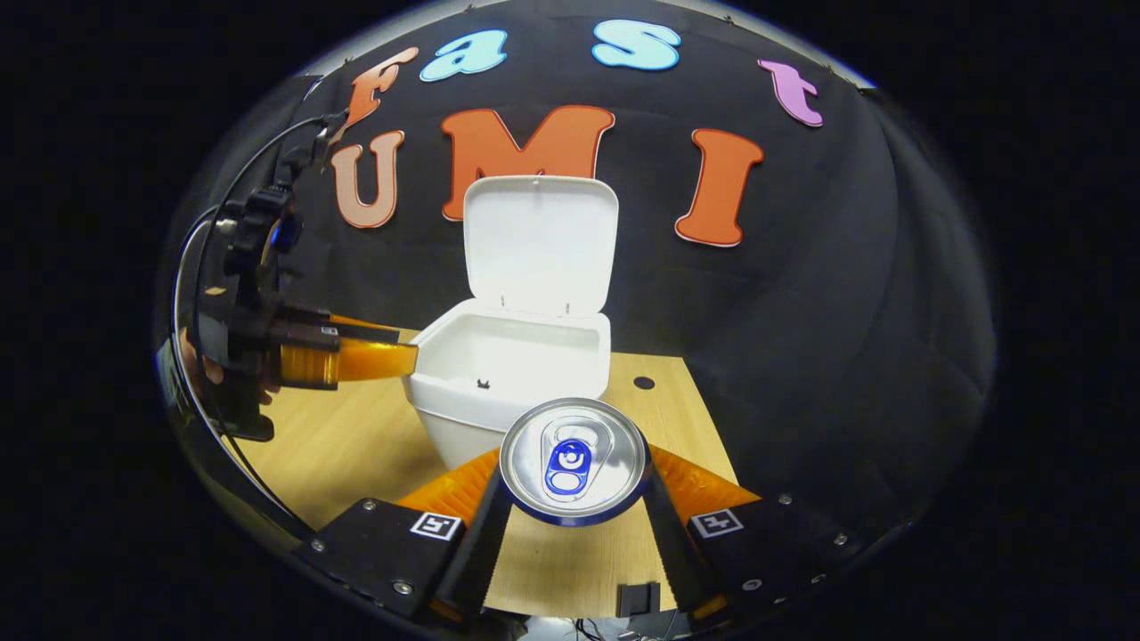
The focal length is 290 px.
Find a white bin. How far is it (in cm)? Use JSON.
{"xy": [517, 348], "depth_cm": 41.0}
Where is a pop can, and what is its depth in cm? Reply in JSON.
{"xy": [575, 464], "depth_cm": 11.2}
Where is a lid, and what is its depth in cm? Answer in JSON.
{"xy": [540, 219], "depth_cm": 31.9}
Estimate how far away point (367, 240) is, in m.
0.627
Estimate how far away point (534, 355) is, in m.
0.413
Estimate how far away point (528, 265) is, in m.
0.352
